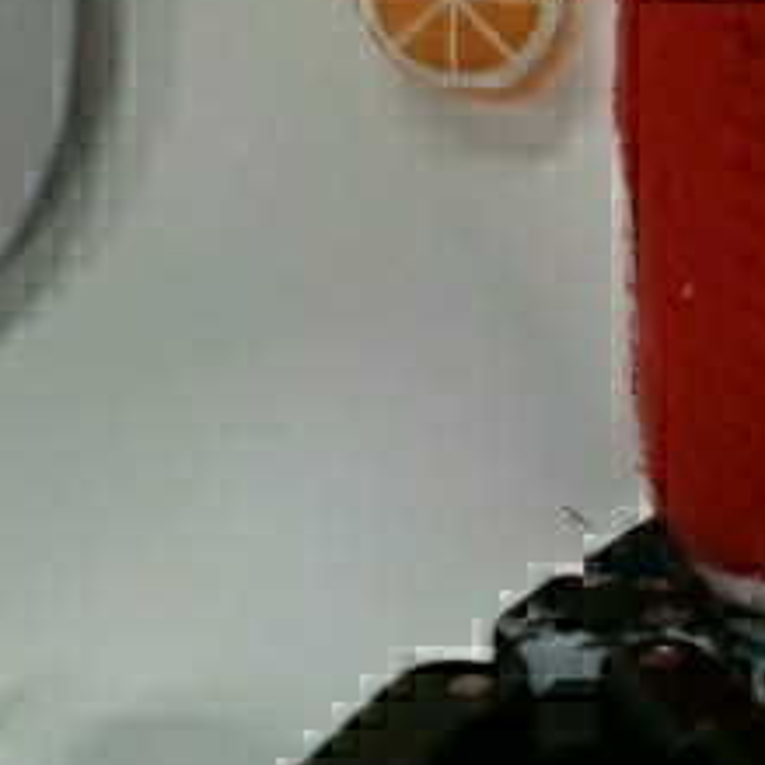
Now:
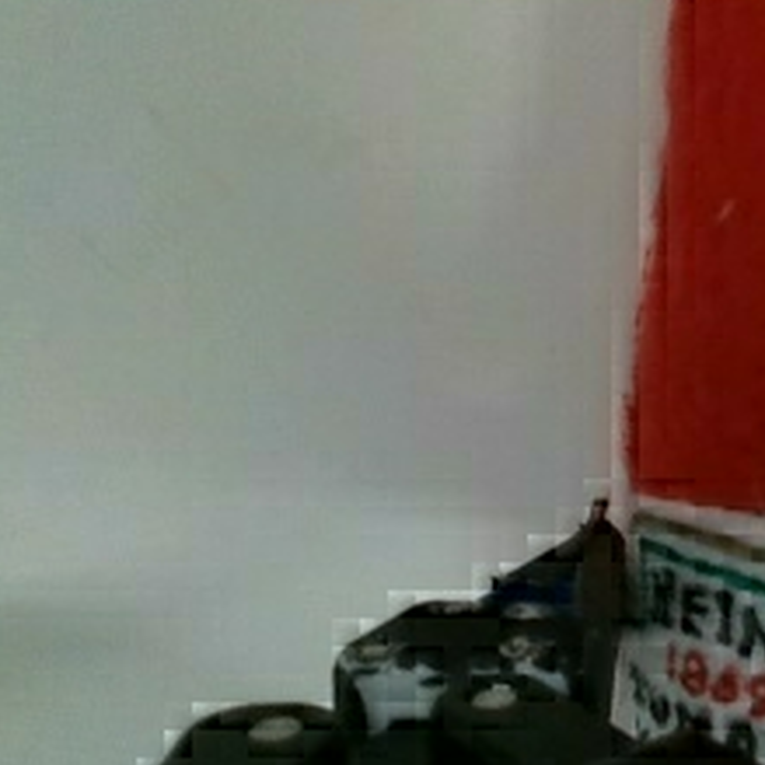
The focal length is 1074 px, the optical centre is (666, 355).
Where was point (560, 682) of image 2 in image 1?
on the gripper
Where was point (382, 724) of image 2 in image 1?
on the gripper
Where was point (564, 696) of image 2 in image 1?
on the gripper
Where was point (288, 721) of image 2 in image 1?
on the gripper
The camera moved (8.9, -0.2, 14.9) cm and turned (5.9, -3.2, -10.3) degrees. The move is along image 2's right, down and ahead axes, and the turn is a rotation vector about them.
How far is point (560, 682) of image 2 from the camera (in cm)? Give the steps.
In image 1: it moves with the camera, so can't triangulate
Depth ≈ 10.7 cm
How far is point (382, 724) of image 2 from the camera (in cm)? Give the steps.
In image 1: it moves with the camera, so can't triangulate
Depth ≈ 10.4 cm
